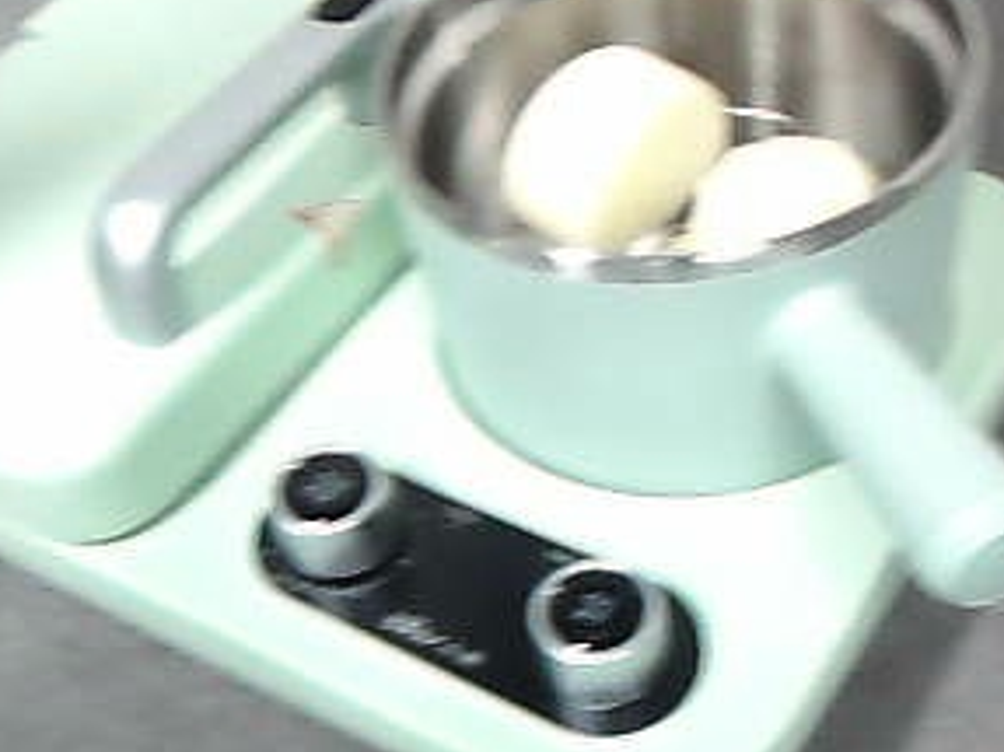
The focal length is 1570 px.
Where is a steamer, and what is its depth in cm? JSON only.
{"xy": [669, 215], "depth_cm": 43.7}
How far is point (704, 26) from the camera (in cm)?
44.3
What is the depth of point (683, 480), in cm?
42.1
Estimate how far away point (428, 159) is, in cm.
41.5
